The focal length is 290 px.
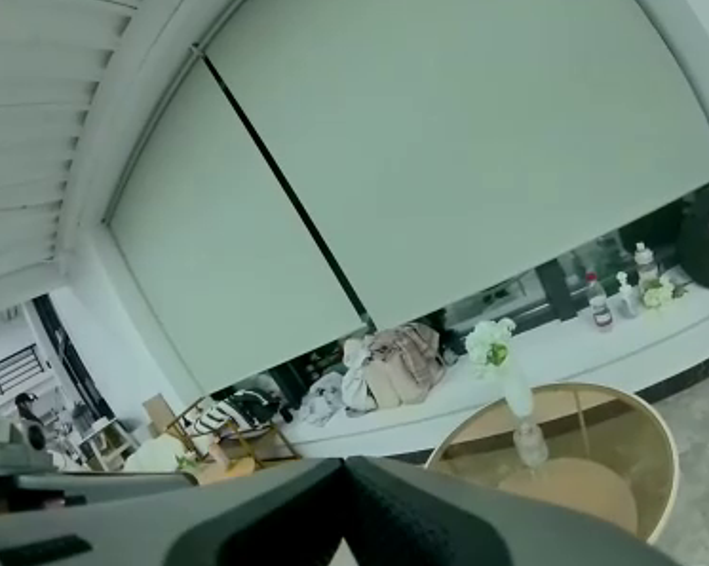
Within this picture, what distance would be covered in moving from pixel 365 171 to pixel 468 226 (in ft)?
1.590

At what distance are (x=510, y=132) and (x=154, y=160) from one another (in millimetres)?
2078

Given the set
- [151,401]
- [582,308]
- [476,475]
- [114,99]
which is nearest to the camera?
[476,475]

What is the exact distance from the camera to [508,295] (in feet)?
4.629

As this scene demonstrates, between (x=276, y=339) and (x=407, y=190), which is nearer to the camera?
(x=407, y=190)

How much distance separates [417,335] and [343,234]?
57.3 centimetres

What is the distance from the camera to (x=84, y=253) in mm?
2098

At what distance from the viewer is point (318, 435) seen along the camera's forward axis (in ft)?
4.829

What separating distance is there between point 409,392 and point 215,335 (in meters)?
1.468

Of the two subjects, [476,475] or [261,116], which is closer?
[476,475]

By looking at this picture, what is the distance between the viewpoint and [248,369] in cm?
189.1

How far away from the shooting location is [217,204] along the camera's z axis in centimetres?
155.9

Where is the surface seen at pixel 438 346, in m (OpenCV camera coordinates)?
(0.378, 0.281, 1.238)

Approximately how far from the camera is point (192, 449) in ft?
6.635

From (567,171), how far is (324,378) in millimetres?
1644

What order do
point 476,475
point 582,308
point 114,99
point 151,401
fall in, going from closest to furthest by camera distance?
1. point 476,475
2. point 582,308
3. point 114,99
4. point 151,401

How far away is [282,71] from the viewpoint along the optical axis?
1.206 metres

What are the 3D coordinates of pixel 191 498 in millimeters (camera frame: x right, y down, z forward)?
(-46, 59, 60)

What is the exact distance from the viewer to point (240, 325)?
177.6cm

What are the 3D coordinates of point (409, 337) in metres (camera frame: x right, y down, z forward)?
(0.246, 0.238, 1.243)

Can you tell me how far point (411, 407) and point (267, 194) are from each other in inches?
49.32

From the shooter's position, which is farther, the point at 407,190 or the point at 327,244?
the point at 327,244

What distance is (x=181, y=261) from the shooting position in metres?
1.844
